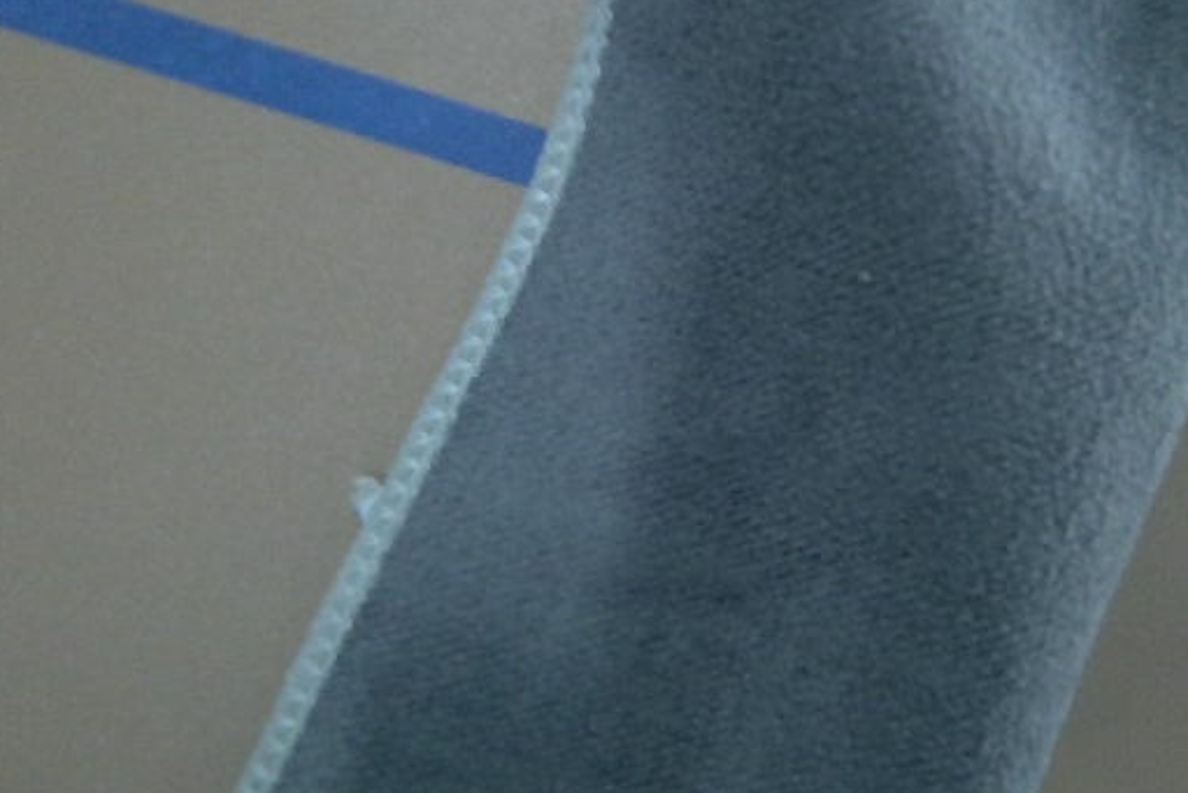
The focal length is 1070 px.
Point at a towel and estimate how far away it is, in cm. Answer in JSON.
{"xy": [686, 675], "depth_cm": 16.2}
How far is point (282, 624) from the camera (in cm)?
16.2
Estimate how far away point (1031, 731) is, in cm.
16.0
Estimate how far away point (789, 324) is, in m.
0.162
